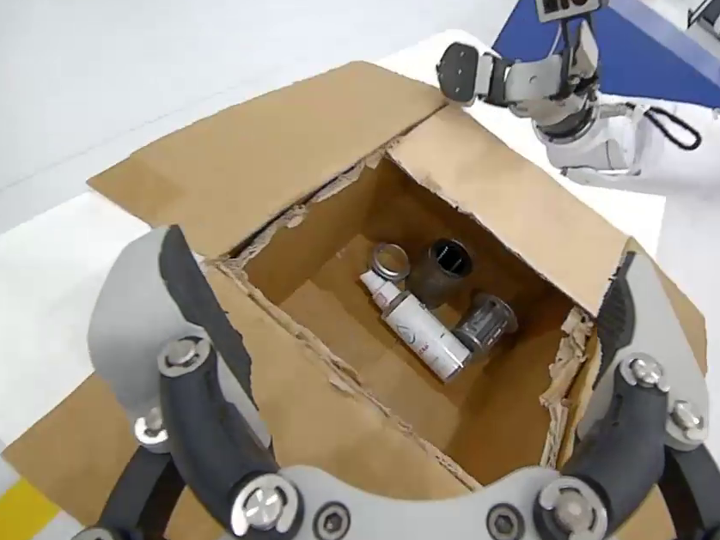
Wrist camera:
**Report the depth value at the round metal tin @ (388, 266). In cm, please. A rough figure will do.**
About 45 cm.

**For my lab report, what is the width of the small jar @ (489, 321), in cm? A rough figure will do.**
Around 5 cm, I'd say.

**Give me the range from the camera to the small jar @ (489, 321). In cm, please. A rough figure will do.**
Approximately 43 cm.

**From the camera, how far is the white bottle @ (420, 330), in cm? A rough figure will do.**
Approximately 41 cm.

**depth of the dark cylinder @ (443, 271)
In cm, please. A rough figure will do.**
Estimated at 40 cm.

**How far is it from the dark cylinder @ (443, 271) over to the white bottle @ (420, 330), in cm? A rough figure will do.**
I'd say 6 cm.

